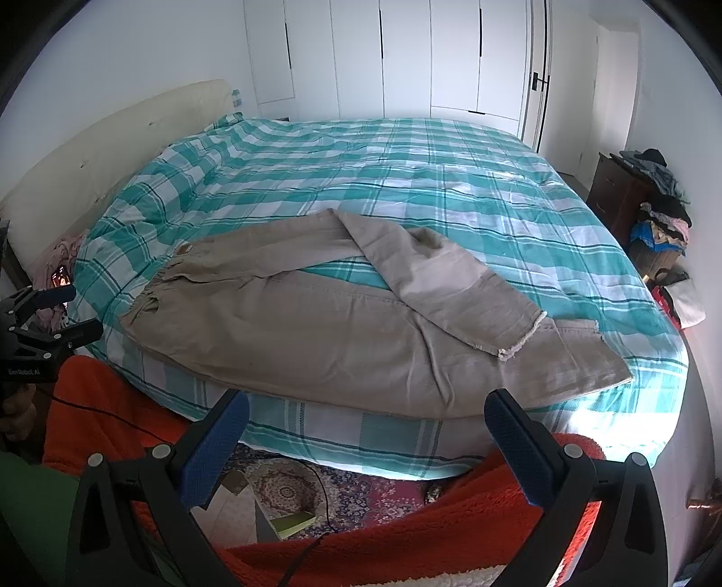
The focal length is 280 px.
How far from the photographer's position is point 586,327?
0.365 metres

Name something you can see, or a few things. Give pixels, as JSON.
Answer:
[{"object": "orange blanket", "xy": [429, 533]}, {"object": "cream headboard", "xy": [113, 145]}]

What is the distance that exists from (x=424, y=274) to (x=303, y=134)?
1285mm

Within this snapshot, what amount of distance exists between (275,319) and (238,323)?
0.199ft

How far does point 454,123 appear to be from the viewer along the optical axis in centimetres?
134.2

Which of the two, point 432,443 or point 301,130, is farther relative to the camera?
point 301,130

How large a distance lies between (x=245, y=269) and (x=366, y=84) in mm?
2157

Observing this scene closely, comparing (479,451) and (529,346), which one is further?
(529,346)

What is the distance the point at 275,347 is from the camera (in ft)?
1.207

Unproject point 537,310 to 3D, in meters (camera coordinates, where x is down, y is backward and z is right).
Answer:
(0.000, -0.379, 0.271)

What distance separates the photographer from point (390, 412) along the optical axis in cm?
30.7

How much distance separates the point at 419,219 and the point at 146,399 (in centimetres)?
73.8

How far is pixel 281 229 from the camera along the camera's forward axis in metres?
0.619

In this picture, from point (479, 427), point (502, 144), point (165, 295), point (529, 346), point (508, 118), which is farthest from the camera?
point (508, 118)

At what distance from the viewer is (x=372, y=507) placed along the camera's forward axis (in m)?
0.606

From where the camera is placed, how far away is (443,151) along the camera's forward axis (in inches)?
37.12

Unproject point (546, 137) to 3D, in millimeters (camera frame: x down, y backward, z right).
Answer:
(-1712, -1898, 1779)

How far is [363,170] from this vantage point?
0.830 metres
